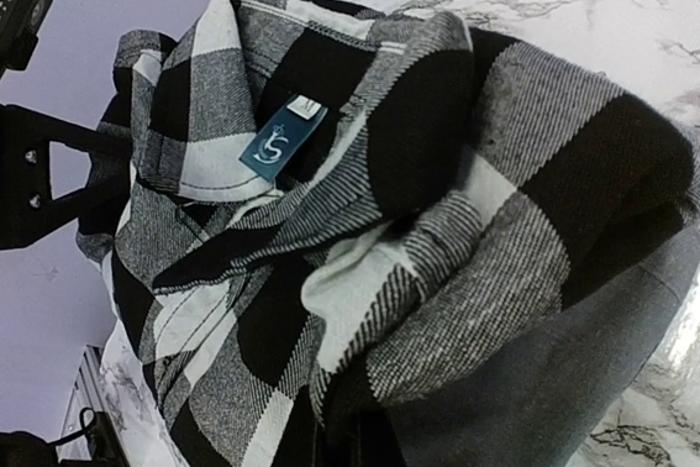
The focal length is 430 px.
The physical length of the small teal label comes to roughly 3 cm.
The distance between the lens and the small teal label is 16 cm.
